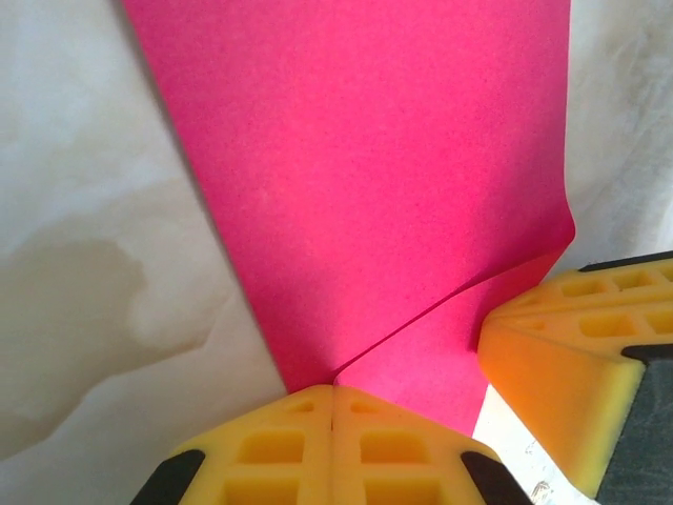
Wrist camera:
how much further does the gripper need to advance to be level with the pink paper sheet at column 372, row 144 11 millimetres
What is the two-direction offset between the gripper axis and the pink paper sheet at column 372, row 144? right: 7 millimetres; up: 56 millimetres
